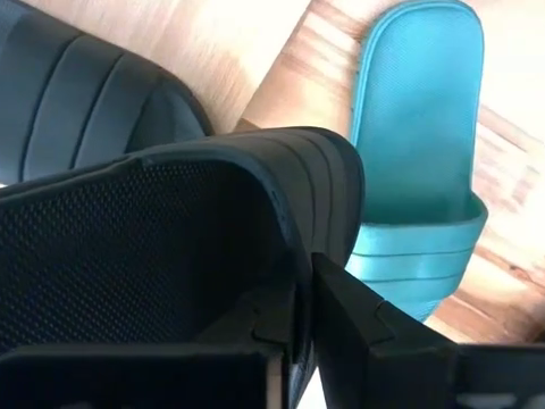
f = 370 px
quick check: the spot at x=10, y=245 or the spot at x=518, y=99 closer to cam?
the spot at x=10, y=245
quick check: the spot at x=478, y=305 or the spot at x=421, y=356 closer to cam?
the spot at x=421, y=356
quick check: the spot at x=203, y=58 or the spot at x=411, y=178 closer to cam?
the spot at x=203, y=58
